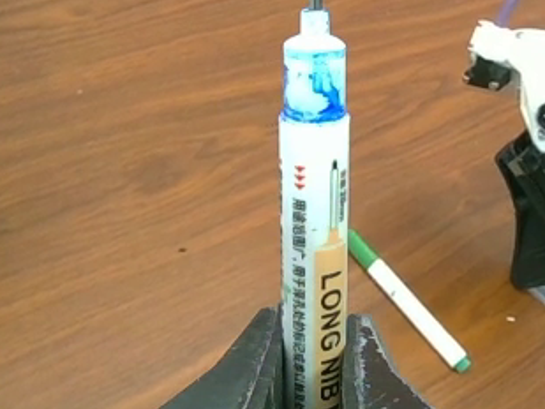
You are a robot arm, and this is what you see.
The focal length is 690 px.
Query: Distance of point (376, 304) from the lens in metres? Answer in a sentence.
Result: That's 0.457m.
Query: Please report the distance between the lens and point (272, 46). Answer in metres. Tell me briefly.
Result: Roughly 0.584m from the viewpoint.
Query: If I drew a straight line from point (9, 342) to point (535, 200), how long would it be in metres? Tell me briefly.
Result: Estimated: 0.320m.
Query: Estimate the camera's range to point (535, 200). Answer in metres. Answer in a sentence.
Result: I'd estimate 0.407m.
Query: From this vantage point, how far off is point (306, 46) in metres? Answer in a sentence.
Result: I'd say 0.101m.
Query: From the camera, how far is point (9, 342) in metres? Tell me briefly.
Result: Roughly 0.408m.
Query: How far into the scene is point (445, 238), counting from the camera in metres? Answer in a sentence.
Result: I'd estimate 0.497m.
